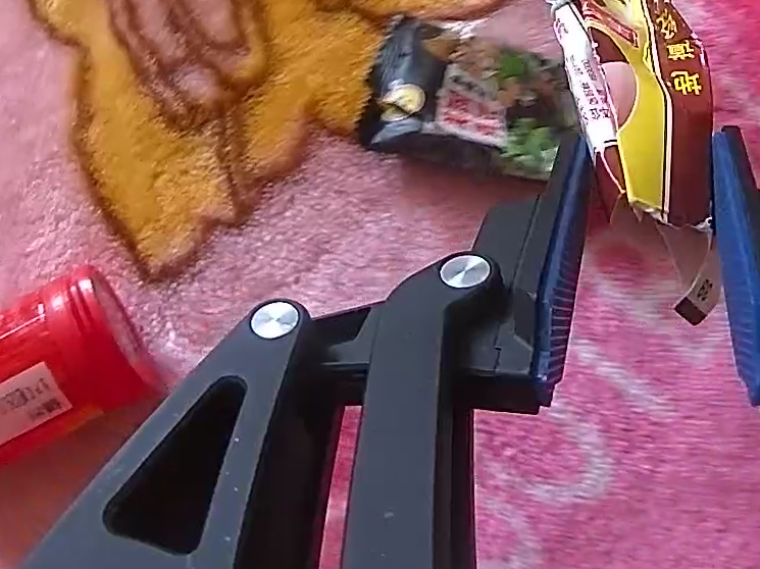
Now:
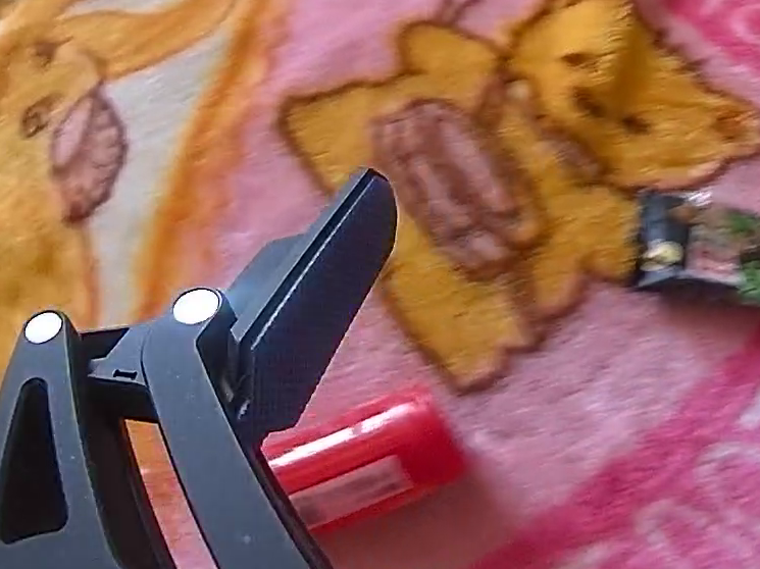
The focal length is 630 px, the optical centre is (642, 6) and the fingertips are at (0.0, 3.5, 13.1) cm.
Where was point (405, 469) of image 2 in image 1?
[58, 383]
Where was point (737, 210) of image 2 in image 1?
[511, 49]
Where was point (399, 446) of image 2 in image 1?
[52, 350]
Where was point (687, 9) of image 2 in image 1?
out of view
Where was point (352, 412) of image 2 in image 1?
[17, 302]
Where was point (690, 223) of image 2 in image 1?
[446, 61]
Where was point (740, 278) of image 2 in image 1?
[505, 139]
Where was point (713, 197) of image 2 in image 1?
[483, 30]
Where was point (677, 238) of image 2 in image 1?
[426, 78]
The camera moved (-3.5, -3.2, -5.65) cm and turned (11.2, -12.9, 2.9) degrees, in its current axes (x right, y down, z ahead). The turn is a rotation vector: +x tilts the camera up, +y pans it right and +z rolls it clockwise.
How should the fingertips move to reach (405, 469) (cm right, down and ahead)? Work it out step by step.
Same point in image 1: (58, 383)
Lens distortion: too large to triangulate
Depth by eye ≈ 13.5 cm
Right of the camera ≈ -6.8 cm
Down from the camera ≈ 13.3 cm
From the fingertips = (right, down, depth) - fingertips = (-6.8, 13.3, 13.5) - (0.0, 3.5, 13.1) = (-6.8, 9.8, 0.4) cm
If I closed now, would that point be between the fingertips? no
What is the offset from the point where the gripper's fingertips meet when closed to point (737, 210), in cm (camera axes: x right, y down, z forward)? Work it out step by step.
Same point in image 1: (511, 49)
Lens distortion: too large to triangulate
Depth by eye ≈ 25.2 cm
Right of the camera ≈ 4.0 cm
Down from the camera ≈ 8.5 cm
From the fingertips = (right, down, depth) - fingertips = (4.0, 8.5, 25.2) - (0.0, 3.5, 13.1) = (4.0, 5.0, 12.1) cm
If I closed now, would that point be between the fingertips? no
